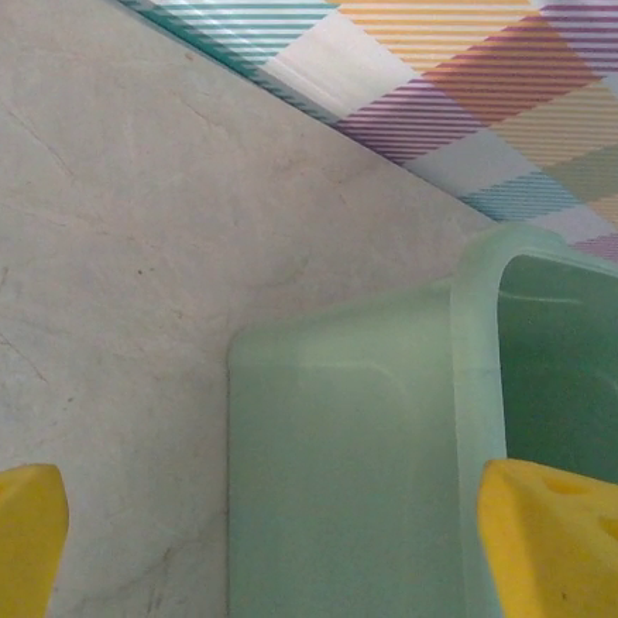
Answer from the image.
Depth-wise, along the approach, the mint-green bin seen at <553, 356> lies in front of the fingers by 26.1 centimetres.
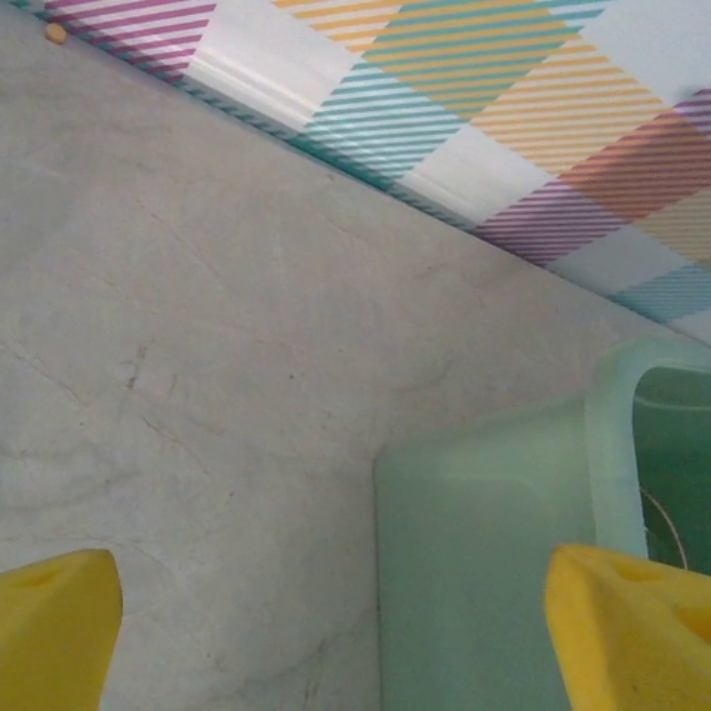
Depth-wise, along the approach, the mint-green bin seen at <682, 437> lies in front of the fingers by 26.4 centimetres.
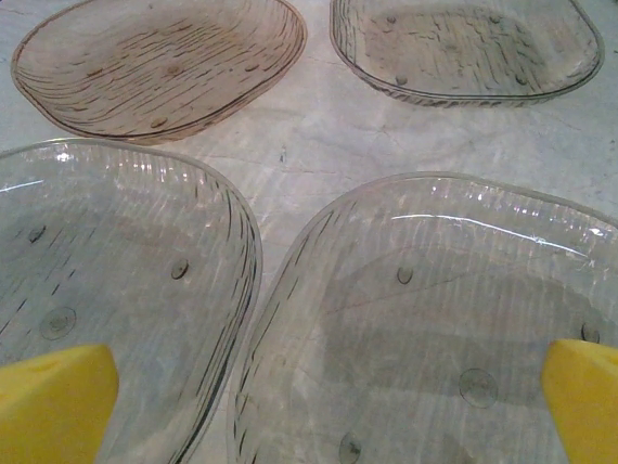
Depth-wise, along the approach, the plate seen at <150, 62> lies in front of the fingers by 19.4 centimetres.
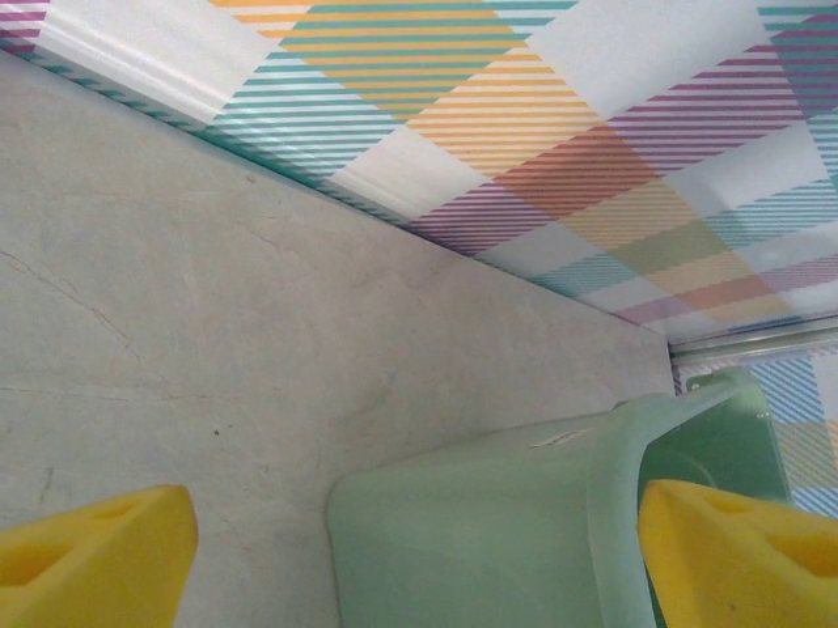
Depth-wise, along the approach, the bin seen at <504, 529> lies in front of the fingers by 7.8 centimetres.
